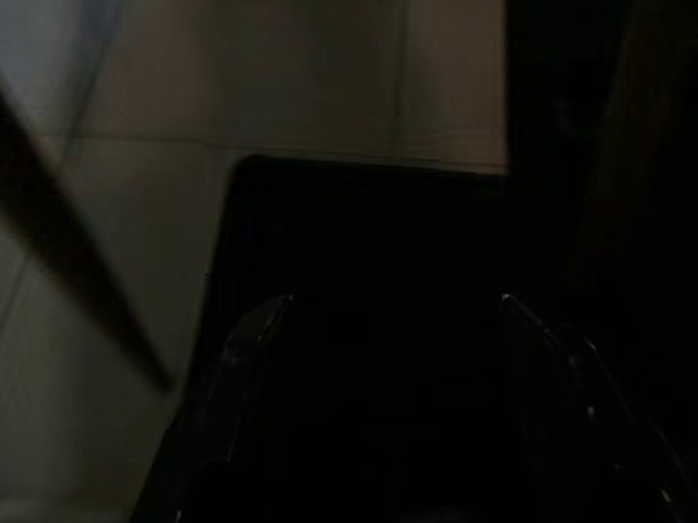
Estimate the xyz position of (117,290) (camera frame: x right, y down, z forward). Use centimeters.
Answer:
(-22.9, 2.8, 50.2)

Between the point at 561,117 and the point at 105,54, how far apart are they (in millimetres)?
887

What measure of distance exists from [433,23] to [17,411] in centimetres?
100.5

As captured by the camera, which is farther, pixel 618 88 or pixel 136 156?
pixel 136 156

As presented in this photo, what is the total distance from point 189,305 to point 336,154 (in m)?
0.36

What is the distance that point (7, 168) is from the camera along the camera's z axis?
1.031 feet

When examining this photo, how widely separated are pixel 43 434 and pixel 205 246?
1.182ft

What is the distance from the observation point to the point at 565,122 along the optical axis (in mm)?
854

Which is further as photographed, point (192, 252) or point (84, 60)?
point (84, 60)

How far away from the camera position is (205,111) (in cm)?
94.7

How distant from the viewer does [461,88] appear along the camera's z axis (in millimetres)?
948

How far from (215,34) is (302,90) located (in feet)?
0.76

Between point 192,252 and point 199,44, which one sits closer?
point 192,252

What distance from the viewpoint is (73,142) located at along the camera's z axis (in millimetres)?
930

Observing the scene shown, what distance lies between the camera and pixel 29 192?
0.34 m

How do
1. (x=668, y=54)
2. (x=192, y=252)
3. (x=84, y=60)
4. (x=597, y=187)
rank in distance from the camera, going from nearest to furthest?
(x=668, y=54) < (x=597, y=187) < (x=192, y=252) < (x=84, y=60)

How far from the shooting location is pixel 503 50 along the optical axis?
0.97m

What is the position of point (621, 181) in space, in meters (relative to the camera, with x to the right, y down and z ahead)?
(0.288, -0.085, 0.514)

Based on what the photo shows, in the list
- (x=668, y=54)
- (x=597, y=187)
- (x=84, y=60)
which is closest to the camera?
(x=668, y=54)

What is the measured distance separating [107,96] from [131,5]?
9.21 inches

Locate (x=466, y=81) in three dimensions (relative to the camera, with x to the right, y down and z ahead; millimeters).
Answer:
(229, -352, 954)

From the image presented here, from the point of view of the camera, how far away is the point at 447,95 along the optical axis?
0.94 m

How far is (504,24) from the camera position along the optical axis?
1000 millimetres
